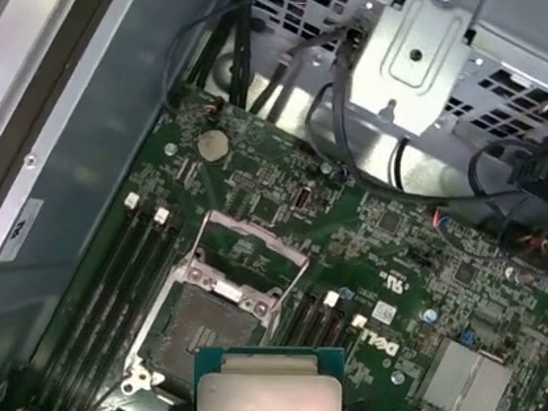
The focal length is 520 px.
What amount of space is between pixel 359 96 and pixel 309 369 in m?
0.149

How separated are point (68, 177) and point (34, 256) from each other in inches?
1.73

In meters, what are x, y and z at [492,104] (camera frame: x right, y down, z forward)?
(0.128, -0.059, 0.315)

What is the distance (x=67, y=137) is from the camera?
19.0cm

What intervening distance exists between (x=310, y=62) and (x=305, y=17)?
0.128 feet

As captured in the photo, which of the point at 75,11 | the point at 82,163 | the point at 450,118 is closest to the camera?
the point at 75,11

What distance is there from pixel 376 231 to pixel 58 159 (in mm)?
210

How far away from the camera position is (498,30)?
268 millimetres

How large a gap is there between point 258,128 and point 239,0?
8.2 centimetres

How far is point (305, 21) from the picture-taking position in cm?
32.6

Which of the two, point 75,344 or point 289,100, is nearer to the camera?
point 75,344

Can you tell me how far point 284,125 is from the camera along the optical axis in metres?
0.352

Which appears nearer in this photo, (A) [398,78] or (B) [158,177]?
(A) [398,78]

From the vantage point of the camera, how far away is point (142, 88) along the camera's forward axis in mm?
281

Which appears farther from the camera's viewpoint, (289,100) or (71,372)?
(289,100)

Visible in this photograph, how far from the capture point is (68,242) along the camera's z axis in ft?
0.941

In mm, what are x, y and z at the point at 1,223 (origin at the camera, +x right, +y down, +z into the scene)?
(-96, 6, 177)

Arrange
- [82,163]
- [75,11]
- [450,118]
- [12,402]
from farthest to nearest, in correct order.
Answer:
[450,118]
[12,402]
[82,163]
[75,11]

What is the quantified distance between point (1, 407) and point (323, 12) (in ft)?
1.009

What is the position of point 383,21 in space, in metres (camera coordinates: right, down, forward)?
(0.054, -0.091, 0.264)

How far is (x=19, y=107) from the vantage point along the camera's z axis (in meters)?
0.179

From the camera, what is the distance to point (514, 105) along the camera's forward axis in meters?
0.304

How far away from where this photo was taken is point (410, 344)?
0.335 meters
